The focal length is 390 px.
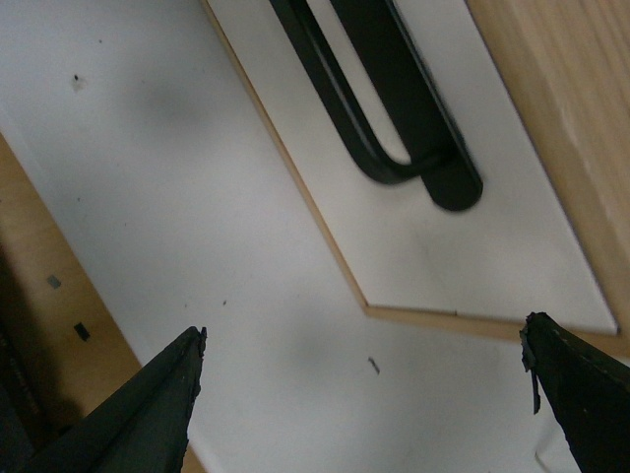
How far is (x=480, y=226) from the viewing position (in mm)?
159

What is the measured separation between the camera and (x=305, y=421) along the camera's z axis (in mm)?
297

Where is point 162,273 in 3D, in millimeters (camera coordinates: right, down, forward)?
(-109, 23, 279)

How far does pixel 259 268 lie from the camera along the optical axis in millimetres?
302

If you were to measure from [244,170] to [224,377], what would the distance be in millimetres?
156

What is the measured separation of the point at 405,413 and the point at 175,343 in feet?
0.929

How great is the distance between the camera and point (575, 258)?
0.428 feet

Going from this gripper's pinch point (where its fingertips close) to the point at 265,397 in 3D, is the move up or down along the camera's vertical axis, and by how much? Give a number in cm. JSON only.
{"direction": "down", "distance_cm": 9.4}

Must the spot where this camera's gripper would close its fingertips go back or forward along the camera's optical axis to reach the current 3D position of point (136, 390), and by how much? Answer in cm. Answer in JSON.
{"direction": "back", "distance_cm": 2.5}

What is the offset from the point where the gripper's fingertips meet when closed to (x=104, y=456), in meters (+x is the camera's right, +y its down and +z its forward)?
(-0.041, 0.012, -0.038)

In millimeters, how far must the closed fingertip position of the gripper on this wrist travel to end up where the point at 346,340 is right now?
224

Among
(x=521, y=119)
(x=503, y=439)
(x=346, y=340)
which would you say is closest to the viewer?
(x=521, y=119)

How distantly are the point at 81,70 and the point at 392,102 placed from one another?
0.778 feet

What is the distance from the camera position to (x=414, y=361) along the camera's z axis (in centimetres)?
33.3

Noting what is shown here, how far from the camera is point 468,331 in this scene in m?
0.201

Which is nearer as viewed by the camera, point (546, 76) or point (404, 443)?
point (546, 76)

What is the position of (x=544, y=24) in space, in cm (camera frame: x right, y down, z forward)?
(7.7, -7.3, 13.0)

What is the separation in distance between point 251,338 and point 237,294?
0.114 ft

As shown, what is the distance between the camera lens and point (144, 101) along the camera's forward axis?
28.8cm

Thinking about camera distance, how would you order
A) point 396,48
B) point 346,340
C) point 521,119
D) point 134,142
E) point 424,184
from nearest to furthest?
point 521,119, point 396,48, point 424,184, point 134,142, point 346,340

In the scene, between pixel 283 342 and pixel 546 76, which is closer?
pixel 546 76

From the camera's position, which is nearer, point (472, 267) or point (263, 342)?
point (472, 267)

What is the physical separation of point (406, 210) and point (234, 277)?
0.150m

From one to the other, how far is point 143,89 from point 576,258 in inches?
11.53

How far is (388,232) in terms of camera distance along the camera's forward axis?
0.227 meters

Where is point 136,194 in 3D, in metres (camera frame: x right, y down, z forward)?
(-0.128, -0.033, 0.279)

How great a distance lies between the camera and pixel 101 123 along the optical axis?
27.7cm
